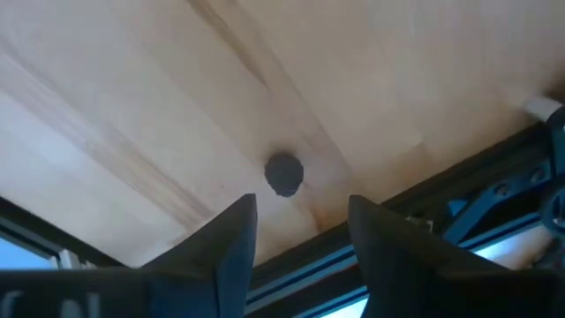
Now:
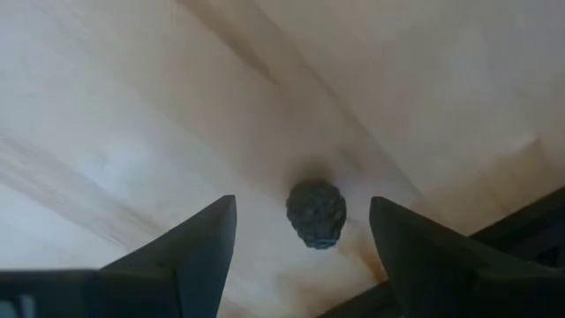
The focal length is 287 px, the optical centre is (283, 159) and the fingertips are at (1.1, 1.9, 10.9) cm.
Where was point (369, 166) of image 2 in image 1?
[321, 148]
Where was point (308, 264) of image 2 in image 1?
[274, 214]
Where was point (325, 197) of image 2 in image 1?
[290, 164]
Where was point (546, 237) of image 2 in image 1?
[425, 202]
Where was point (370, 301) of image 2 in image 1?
[312, 245]
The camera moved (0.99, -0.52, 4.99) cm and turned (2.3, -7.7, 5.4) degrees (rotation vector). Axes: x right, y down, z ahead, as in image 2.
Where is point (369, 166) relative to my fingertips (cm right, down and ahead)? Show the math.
In image 1: (321, 148)
Lens distortion: small
With the camera's turn undone = (321, 148) rotated by (-2.3, 7.7, -5.4) degrees = (360, 154)
Parallax in y = 154 - 166 = -12 px
Pixels from centre = 154 - 159 = -5 px
Depth = (focal length * move down - pixels from centre * move ahead) / parallax = (287 * (-0.52) - (-5) * 4.99) / (-12) = (-149.24 - (-24.95)) / (-12) = -124.29 / (-12) = 10.4 cm
Right of the camera = (x - centre x) * depth / focal length = (369 - 283) * 10.4 / 287 = 3.1 cm
Down from the camera = (y - centre y) * depth / focal length = (166 - 159) * 10.4 / 287 = 0.3 cm
Offset = (right, down, depth) - fingertips = (3.1, 0.3, 10.4) - (1.1, 1.9, 10.9) = (2.0, -1.6, -0.5) cm
Would the fingertips close on that exact spot? maybe
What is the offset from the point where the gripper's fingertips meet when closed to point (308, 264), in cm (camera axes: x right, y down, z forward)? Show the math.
In image 1: (274, 214)
Lens distortion: small
With the camera's turn undone = (274, 214) rotated by (-2.3, 7.7, -5.4) degrees = (319, 225)
Parallax in y = 225 - 264 = -39 px
Pixels from centre = 225 - 159 = 66 px
Depth = (focal length * move down - pixels from centre * move ahead) / parallax = (287 * (-0.52) - 66 * 4.99) / (-39) = (-149.24 - 329.34) / (-39) = -478.58 / (-39) = 12.3 cm
Right of the camera = (x - centre x) * depth / focal length = (308 - 283) * 12.3 / 287 = 1.1 cm
Down from the camera = (y - centre y) * depth / focal length = (264 - 159) * 12.3 / 287 = 4.5 cm
Offset = (right, down, depth) - fingertips = (1.1, 4.5, 12.3) - (1.1, 1.9, 10.9) = (0.0, 2.6, 1.4) cm
Would the fingertips close on that exact spot? no
